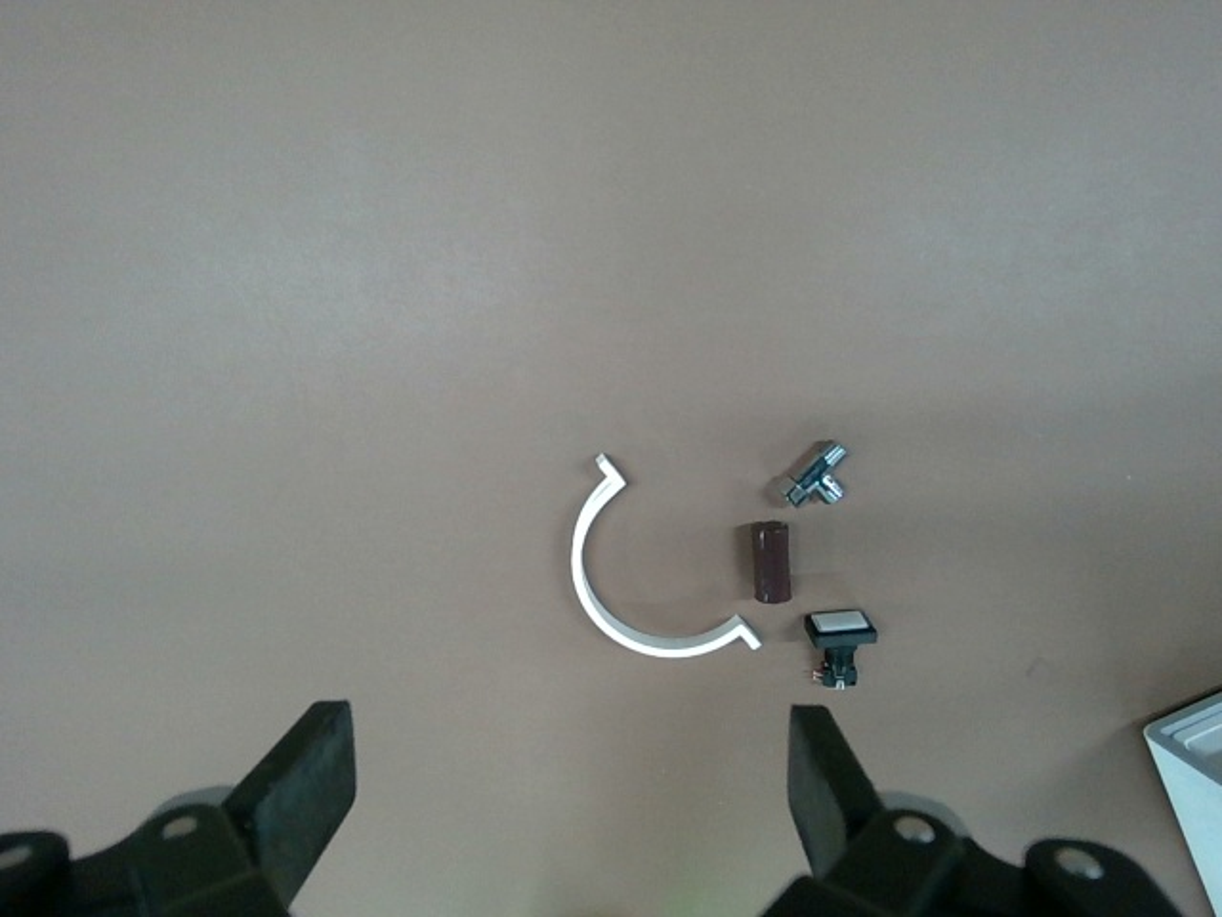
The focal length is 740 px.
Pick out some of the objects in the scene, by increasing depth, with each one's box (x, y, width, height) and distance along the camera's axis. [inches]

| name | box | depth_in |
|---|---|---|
| white curved plastic part | [571, 455, 191, 204] | 22.7 |
| dark brown cylinder | [750, 522, 42, 82] | 23.0 |
| black square-topped knob | [804, 609, 74, 81] | 23.1 |

